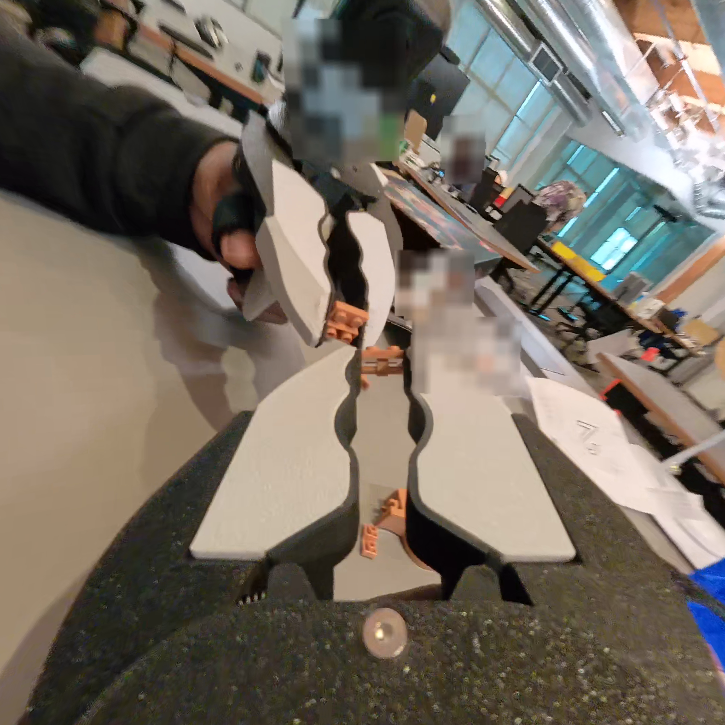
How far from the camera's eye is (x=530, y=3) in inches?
174.86

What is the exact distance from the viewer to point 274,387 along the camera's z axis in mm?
246

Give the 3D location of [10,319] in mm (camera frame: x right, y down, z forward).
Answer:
(-171, -20, 192)

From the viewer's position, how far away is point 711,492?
1.469m

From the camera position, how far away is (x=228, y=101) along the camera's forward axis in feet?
5.532

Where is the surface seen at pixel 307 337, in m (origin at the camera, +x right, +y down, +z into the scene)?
(-0.021, -0.009, 0.150)

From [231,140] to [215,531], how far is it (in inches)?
9.84

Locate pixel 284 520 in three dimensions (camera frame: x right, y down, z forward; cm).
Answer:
(-1.4, 2.9, 6.8)

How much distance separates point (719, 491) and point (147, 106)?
2140 mm

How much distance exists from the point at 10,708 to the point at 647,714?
155mm

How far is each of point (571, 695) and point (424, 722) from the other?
0.059 feet

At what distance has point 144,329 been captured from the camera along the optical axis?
0.754ft

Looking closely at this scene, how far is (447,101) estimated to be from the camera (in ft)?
15.187

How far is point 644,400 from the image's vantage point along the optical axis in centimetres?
145.0

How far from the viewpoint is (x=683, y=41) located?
391.7cm

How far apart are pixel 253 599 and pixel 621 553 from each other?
6.3 cm

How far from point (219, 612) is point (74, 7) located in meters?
0.622

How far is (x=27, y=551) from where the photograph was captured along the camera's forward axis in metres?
0.131
